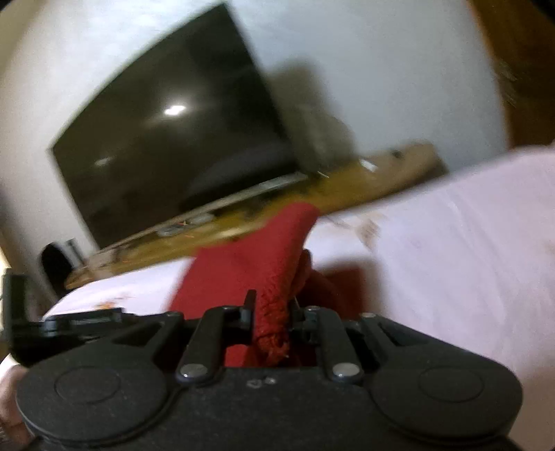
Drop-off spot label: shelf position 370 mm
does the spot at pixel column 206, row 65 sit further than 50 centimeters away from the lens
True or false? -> True
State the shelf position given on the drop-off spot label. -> 370 mm
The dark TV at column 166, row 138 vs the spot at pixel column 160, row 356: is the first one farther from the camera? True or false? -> True
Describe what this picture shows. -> A black gripper is close to a draped red cloth above a pale surface, with a large dark screen on a wooden stand blurred in the background.
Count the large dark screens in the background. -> One
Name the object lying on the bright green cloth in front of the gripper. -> The cloth in front of the gripper is red, not green.
